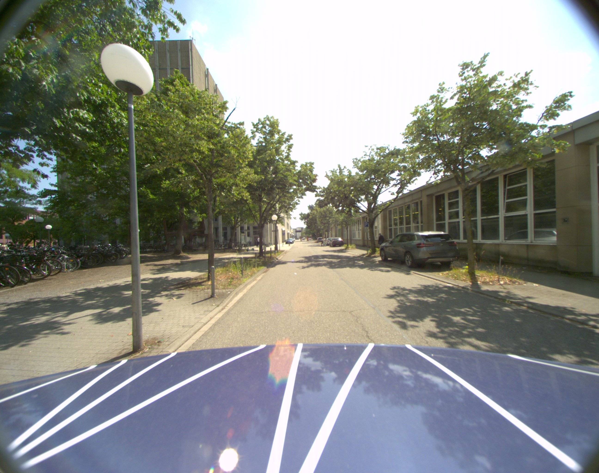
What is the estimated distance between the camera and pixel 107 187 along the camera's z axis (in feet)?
86.6

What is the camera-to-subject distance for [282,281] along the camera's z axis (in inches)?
325

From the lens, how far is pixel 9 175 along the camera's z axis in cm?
1689

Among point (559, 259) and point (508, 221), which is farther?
point (508, 221)

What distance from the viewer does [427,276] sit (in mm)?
8295

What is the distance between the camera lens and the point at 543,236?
310 inches

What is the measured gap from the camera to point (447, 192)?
12.9m

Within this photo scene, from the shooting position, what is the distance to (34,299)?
579cm

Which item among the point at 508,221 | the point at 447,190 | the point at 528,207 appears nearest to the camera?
the point at 528,207

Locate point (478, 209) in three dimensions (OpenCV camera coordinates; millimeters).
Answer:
(8920, -1491, 10539)

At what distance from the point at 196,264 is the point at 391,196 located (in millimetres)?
13453

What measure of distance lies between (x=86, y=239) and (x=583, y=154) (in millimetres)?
64563

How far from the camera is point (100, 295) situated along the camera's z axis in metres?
6.13

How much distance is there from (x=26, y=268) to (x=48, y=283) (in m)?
0.83

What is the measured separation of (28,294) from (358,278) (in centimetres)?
1064

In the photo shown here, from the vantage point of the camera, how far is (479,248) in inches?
414

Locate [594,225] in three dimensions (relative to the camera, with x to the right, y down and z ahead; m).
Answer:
(8.98, -0.41, 6.43)

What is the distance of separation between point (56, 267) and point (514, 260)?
68.3 ft

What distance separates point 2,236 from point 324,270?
77.2 meters

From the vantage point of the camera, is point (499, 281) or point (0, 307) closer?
point (0, 307)

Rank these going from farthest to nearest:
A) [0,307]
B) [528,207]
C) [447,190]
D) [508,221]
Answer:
[447,190]
[508,221]
[528,207]
[0,307]

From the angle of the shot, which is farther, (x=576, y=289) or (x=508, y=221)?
(x=508, y=221)

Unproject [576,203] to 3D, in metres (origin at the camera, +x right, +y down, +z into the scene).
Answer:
(8.55, -1.10, 6.52)
